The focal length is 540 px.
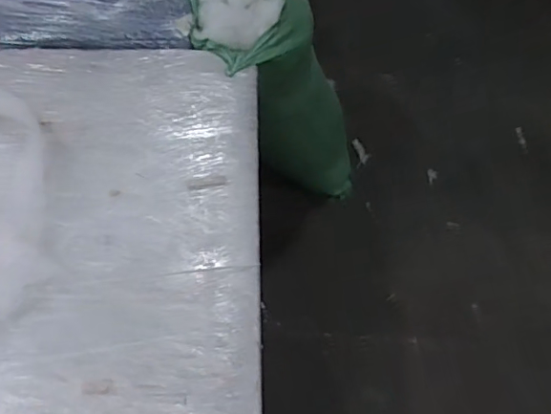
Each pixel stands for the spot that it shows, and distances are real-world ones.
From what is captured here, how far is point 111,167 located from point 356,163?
90.9 centimetres

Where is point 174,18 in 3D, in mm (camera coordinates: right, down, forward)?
(-195, -361, 1001)

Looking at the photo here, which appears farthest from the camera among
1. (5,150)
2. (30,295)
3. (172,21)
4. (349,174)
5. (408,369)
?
(349,174)

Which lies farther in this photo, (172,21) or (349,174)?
(349,174)

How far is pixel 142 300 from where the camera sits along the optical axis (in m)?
0.77

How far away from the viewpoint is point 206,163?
0.87 metres

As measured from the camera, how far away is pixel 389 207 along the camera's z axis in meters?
1.63

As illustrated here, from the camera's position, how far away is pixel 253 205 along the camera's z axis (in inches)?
33.42

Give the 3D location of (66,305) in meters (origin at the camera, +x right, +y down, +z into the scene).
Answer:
(-0.305, 0.143, 0.752)

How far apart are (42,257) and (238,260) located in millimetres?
293

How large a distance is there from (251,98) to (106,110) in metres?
0.26

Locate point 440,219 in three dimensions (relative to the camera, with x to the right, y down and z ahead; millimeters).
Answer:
(451, 32, 1565)

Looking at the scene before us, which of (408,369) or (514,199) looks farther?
(514,199)

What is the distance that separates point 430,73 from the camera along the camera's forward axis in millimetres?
1749

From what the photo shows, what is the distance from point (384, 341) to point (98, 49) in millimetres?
949

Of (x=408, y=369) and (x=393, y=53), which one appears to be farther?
(x=393, y=53)

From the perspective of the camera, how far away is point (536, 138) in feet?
5.83

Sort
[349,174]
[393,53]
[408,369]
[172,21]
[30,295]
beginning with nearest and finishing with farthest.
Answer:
1. [30,295]
2. [172,21]
3. [408,369]
4. [349,174]
5. [393,53]

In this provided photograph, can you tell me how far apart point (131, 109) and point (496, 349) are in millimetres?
1061

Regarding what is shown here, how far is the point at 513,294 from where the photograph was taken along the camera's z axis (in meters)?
1.48

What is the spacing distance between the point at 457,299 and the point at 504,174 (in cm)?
45.0

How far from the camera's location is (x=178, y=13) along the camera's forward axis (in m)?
1.00

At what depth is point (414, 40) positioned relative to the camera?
1805 mm
